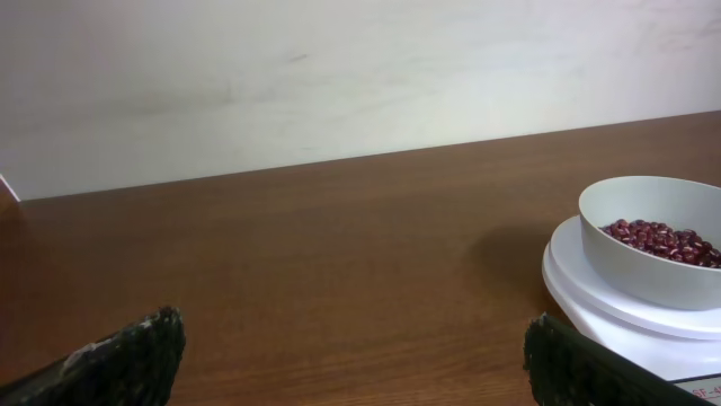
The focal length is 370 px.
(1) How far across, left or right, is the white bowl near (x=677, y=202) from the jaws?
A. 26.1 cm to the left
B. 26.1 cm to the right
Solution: B.
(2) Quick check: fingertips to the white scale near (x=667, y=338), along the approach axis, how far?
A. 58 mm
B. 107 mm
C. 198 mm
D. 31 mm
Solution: B.
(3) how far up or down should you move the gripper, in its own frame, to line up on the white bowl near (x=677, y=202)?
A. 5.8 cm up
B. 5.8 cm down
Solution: B.
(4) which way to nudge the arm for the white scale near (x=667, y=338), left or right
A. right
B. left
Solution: A.
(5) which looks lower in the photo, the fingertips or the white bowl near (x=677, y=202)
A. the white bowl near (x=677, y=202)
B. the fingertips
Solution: B.
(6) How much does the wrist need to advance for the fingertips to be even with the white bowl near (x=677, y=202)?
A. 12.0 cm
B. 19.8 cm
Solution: B.
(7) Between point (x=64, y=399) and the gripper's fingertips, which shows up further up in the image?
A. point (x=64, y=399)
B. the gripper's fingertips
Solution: B.
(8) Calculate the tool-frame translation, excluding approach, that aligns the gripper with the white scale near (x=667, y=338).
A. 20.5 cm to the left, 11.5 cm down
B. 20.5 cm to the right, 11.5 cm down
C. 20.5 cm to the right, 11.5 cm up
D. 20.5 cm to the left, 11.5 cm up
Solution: B.
